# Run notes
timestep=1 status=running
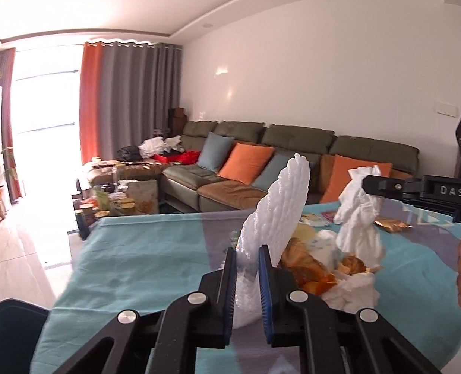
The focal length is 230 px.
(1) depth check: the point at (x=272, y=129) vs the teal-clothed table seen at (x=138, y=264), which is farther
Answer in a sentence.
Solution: The point at (x=272, y=129) is the farther one.
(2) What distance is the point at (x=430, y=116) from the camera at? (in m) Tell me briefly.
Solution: Looks like 1.120 meters.
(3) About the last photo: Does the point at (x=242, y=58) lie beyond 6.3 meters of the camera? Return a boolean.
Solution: False
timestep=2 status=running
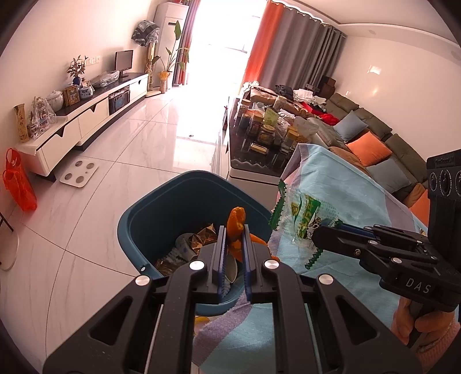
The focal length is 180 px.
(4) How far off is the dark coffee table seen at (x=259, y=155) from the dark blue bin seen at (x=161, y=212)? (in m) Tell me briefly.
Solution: roughly 0.716 meters
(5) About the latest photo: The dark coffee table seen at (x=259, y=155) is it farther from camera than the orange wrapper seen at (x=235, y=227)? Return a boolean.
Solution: True
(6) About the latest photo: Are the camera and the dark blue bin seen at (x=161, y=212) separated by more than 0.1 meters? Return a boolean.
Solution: True
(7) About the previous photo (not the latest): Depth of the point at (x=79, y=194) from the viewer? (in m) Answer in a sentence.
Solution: I'd estimate 1.195 meters.
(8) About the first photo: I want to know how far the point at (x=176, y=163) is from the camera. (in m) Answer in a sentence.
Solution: The camera is 2.662 meters from the point at (x=176, y=163).
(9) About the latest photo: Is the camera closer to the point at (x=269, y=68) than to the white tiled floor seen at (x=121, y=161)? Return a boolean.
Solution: False
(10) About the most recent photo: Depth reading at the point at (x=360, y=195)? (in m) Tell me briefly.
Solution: Looks like 0.291 meters.
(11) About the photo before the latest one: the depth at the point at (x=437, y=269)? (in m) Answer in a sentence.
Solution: The depth is 0.288 meters.
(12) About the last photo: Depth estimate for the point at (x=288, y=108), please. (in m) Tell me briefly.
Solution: Roughly 2.122 meters.
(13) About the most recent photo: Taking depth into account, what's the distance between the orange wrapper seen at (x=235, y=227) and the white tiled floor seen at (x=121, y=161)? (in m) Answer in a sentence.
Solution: They're about 1.381 meters apart.
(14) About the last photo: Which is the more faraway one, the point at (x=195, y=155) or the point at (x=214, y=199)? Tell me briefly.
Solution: Looks like the point at (x=195, y=155).
